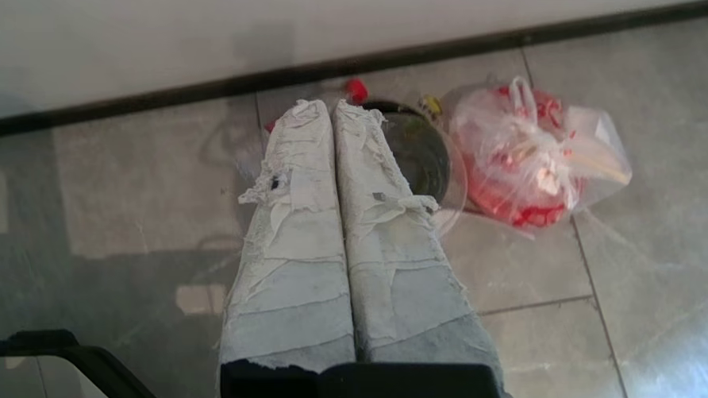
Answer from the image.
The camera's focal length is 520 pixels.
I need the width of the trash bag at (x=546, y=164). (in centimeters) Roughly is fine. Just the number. 19
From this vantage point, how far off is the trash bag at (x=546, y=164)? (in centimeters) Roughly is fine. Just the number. 62
